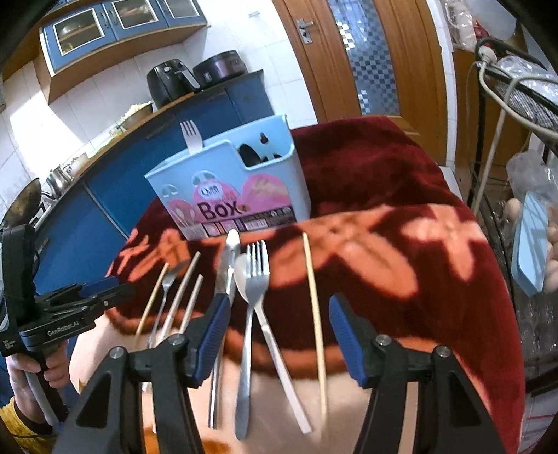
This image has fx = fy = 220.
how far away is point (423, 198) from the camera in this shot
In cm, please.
20.5 cm.
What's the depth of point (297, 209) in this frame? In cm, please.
24.0 cm.
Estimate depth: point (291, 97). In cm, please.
127.3 cm.
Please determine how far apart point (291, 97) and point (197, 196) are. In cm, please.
133.9 cm.
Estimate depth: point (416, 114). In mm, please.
979 mm.
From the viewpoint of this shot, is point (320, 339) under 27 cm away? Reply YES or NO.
YES.
